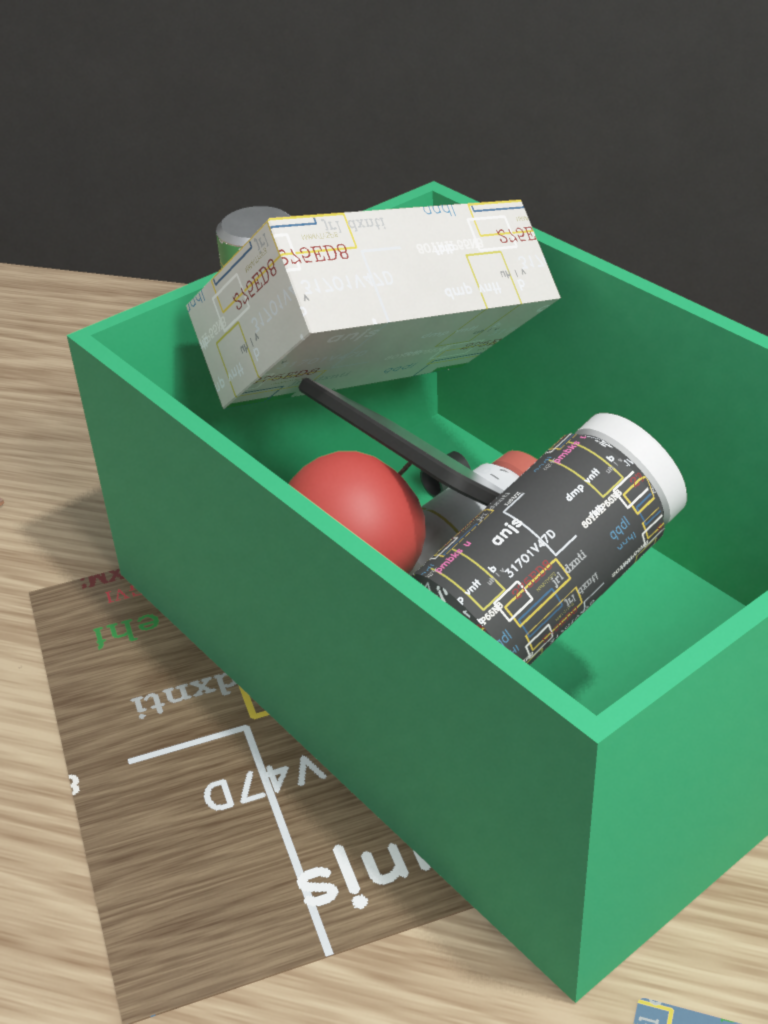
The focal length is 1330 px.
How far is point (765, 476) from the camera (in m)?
0.702
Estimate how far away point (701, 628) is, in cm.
74.7
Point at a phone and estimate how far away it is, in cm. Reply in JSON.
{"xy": [404, 444], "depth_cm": 62.7}
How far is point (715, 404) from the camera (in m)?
0.708
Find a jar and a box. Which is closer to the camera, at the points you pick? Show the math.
Jar: pixel (559, 535), depth ~ 57.0 cm
Box: pixel (368, 297), depth ~ 65.9 cm
Depths: 57.0 < 65.9
Closer: jar
